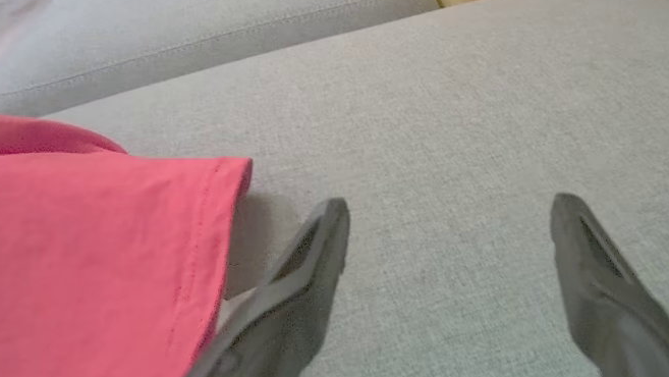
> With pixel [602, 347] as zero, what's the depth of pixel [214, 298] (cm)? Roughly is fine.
12
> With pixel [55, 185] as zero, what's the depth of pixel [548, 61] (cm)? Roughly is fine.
6
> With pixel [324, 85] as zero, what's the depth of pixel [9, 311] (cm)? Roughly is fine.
-13
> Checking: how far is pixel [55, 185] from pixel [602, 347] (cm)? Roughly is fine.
23
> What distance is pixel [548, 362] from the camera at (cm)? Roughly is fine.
16
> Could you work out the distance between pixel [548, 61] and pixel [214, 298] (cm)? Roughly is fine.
24
